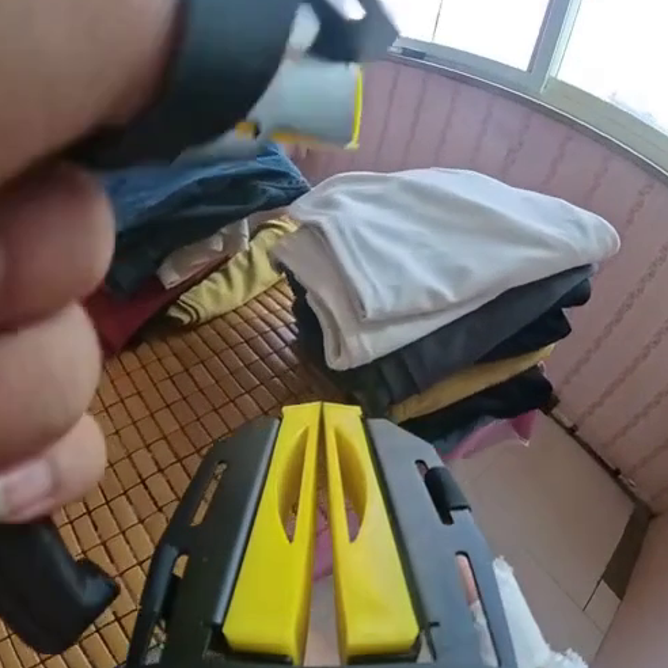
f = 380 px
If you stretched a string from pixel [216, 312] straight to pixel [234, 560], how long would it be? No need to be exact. 70 cm
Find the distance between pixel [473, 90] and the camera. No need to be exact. 121 cm
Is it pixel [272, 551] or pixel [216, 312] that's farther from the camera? pixel [216, 312]
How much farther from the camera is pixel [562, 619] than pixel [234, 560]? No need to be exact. 76 cm
